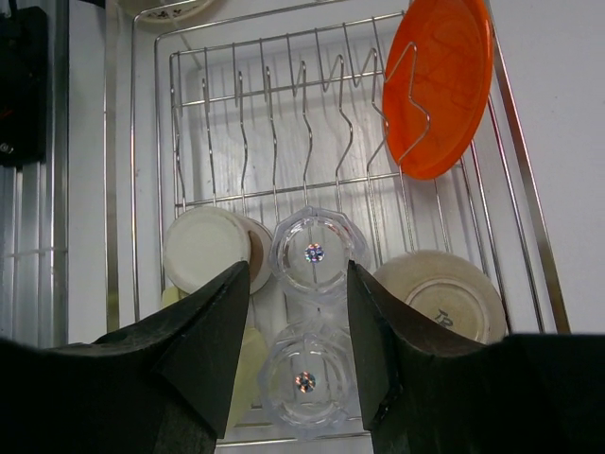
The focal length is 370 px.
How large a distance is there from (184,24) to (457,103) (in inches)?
13.26

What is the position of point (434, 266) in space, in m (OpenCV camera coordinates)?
(0.092, 0.030, 0.274)

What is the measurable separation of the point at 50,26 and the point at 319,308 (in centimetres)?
47.4

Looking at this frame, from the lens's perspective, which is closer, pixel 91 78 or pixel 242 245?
pixel 242 245

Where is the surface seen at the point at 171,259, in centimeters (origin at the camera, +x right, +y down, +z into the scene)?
(-9.8, 2.4, 26.4)

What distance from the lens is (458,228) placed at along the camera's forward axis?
35.4 centimetres

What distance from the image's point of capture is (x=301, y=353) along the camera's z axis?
24.4 cm

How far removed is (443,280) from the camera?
26.3cm

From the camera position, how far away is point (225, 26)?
1.407ft

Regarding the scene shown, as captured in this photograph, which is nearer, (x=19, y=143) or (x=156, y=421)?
(x=156, y=421)

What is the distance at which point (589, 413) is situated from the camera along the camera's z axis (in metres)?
0.030

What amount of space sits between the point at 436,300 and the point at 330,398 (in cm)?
9.8

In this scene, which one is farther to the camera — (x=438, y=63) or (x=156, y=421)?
(x=438, y=63)

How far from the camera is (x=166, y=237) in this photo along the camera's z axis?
26.8 centimetres

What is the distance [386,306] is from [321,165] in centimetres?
29.7

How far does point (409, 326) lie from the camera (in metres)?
0.084

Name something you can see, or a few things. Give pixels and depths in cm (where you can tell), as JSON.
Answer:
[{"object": "clear cups", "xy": [311, 253]}, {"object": "upturned beige bowl", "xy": [444, 297], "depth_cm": 26.1}]

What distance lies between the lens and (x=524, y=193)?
13.93 inches
